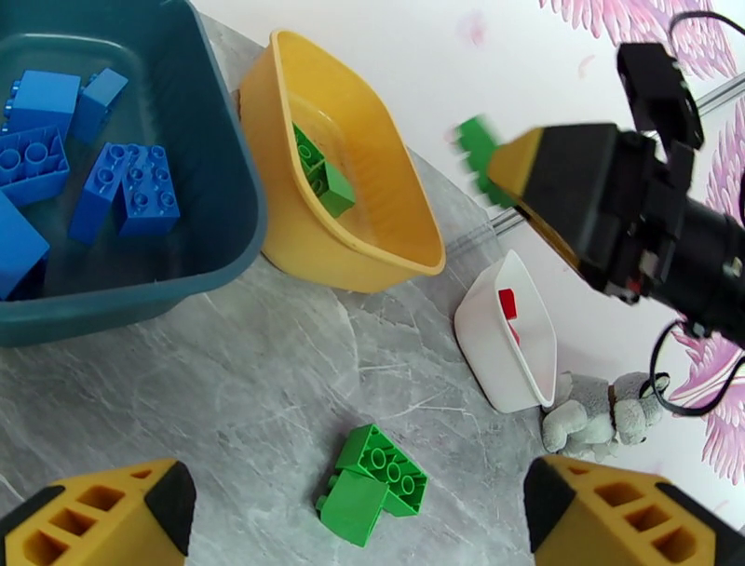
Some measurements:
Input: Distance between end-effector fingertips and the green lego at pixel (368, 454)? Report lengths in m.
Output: 0.13 m.
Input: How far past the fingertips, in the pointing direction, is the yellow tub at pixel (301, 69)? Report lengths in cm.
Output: 34 cm.
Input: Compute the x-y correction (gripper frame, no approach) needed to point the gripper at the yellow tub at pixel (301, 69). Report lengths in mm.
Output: Left by 60 mm, up by 124 mm.
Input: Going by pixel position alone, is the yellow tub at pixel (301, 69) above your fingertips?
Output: Yes.
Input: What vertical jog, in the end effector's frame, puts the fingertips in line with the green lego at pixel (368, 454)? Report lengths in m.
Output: Down by 0.10 m.
